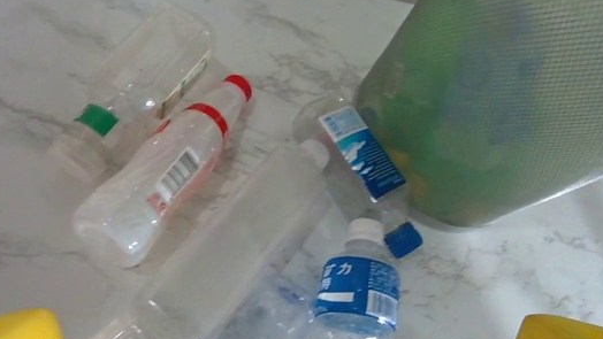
Question: Which side of the red-capped bottle near (163, 180) is the inner side, facing the blue-capped bottle near (361, 158), in the image, left or right?
1. left 2. right
Answer: 2

Question: With a dark bar growing down from the image's top, would the green-capped bottle near (143, 77) stay uncovered longer than the red-capped bottle near (163, 180)?
1. yes 2. no
Answer: 2

Question: Suppose another picture is butted against this photo's right edge. Is the green-capped bottle near (143, 77) nearer that shared border than the opposite edge?
1. no 2. yes
Answer: 1

Question: Suppose the image were accidentally flipped horizontally. Would the blue-capped bottle near (361, 158) then show up to the left or right of the green-capped bottle near (143, 77)?
1. left 2. right
Answer: 1

